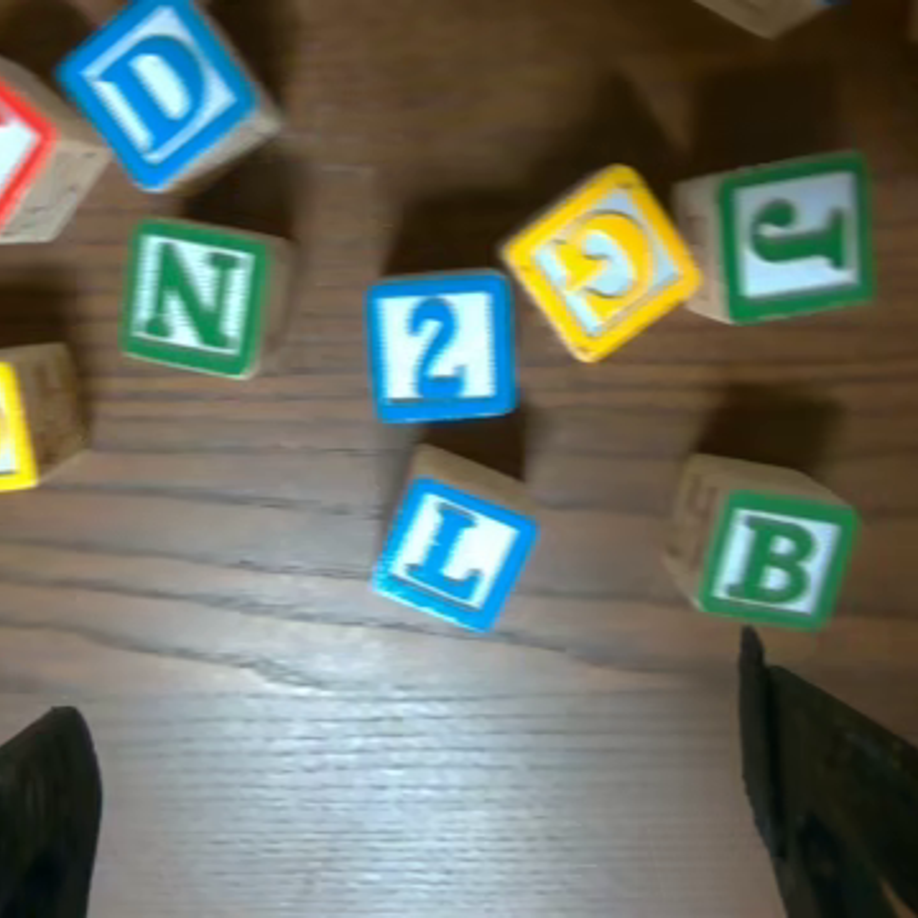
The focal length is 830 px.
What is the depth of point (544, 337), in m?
0.205
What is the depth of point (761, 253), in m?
0.168
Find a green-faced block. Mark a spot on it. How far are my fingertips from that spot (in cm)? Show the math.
Where the fingertips would meet: pixel (393, 759), depth ≈ 9.5 cm
Green-faced block: pixel (207, 271), depth ≈ 17.5 cm
Ahead = object depth − fingertip depth = 17.5 − 9.5 = 8.0 cm
Right of the fingertips ≈ -3.9 cm
Down from the fingertips ≈ -7.4 cm
Total distance = √(ahead² + right² + down²) = √(8.0² + (-3.9)² + (-7.4)²) = 11.6 cm
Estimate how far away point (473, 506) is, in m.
0.185
